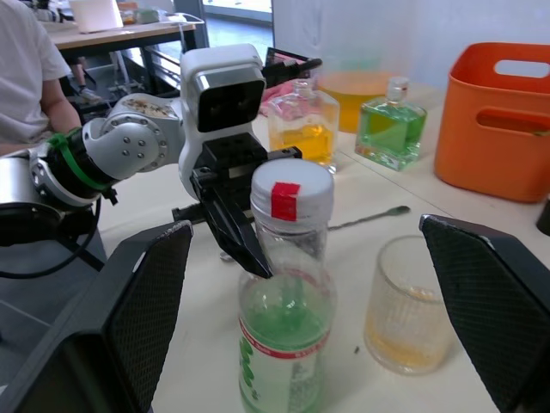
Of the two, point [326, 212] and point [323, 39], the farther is point [323, 39].
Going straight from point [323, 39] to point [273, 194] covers 54.2 centimeters.
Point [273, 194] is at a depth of 14.4 centimeters.
